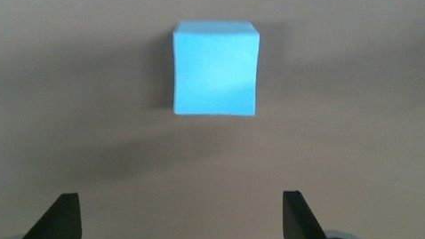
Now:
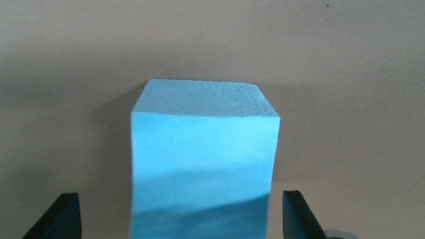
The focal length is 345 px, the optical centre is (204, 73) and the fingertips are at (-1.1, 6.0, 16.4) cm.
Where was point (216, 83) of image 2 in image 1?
[223, 21]
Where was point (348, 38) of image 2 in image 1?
out of view
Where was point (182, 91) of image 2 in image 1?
[201, 24]
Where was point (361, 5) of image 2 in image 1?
out of view
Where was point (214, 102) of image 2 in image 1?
[221, 28]
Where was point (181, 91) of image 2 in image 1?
[201, 24]
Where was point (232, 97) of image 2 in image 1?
[233, 26]
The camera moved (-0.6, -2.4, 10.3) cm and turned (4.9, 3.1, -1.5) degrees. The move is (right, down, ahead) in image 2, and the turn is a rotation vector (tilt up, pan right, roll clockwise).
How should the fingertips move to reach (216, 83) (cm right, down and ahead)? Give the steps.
Match in image 1: (223, 21)
Lens distortion: small
Without the rotation = (223, 21) rotated by (-4.9, -3.1, 1.5) degrees = (205, 51)
Parallax in y = 51 - 83 = -32 px
Pixels from centre = 51 - 73 = -22 px
Depth = (focal length × move down - pixels from centre × move ahead) / parallax = (345 × (-2.4) - (-22) × 10.3) / (-32) = (-828 - (-226.6)) / (-32) = -601.4 / (-32) = 18.8 cm
Right of the camera = (x - centre x) × depth / focal length = (216 - 204) × 18.8 / 345 = 0.7 cm
Down from the camera = (y - centre y) × depth / focal length = (83 - 73) × 18.8 / 345 = 0.5 cm
Offset = (right, down, depth) - fingertips = (0.7, 0.5, 18.8) - (-1.1, 6.0, 16.4) = (1.8, -5.5, 2.4) cm
Is that point where the fingertips would close? no
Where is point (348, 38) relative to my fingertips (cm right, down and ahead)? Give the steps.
Match in image 1: out of view, so can't triangulate
Depth by eye ≈ 19.2 cm
Right of the camera = (x - centre x) × depth / focal length = (348 - 204) × 19.2 / 345 = 8.0 cm
Down from the camera = (y - centre y) × depth / focal length = (38 - 73) × 19.2 / 345 = -1.9 cm
Offset = (right, down, depth) - fingertips = (8.0, -1.9, 19.2) - (-1.1, 6.0, 16.4) = (9.1, -7.9, 2.8) cm
Is that point where the fingertips would close? no
